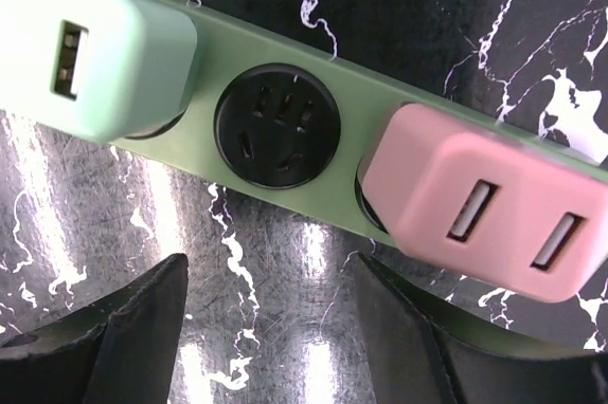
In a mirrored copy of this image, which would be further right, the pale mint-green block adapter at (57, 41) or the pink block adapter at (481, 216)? The pale mint-green block adapter
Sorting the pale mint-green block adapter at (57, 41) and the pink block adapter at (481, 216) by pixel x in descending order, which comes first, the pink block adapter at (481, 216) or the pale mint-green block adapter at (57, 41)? The pink block adapter
